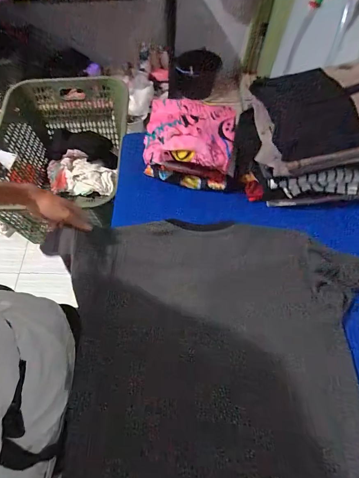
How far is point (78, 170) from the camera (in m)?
1.038
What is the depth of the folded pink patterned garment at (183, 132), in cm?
65.5
